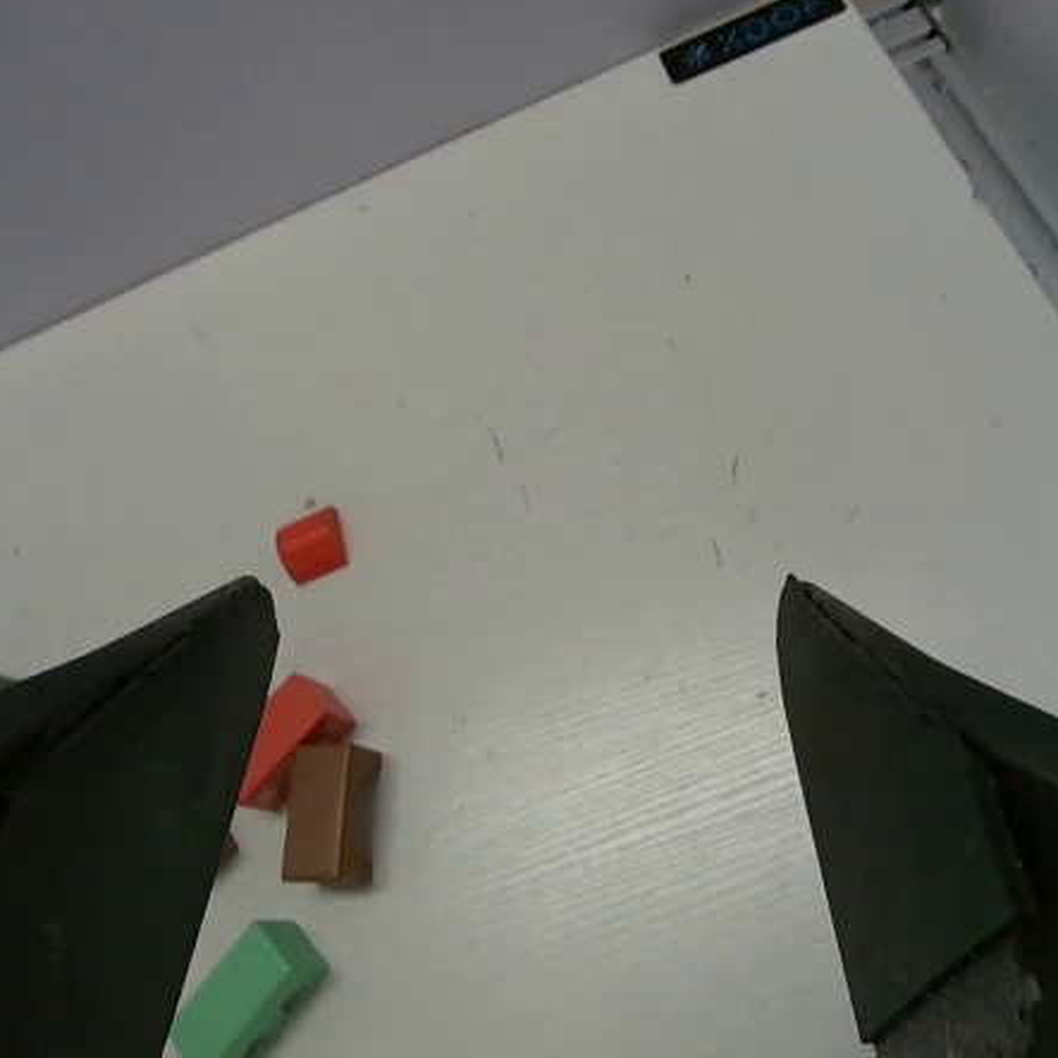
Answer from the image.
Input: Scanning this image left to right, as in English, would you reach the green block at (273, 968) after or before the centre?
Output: before
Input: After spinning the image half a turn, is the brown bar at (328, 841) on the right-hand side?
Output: yes
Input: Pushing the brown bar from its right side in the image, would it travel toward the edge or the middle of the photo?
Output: the edge
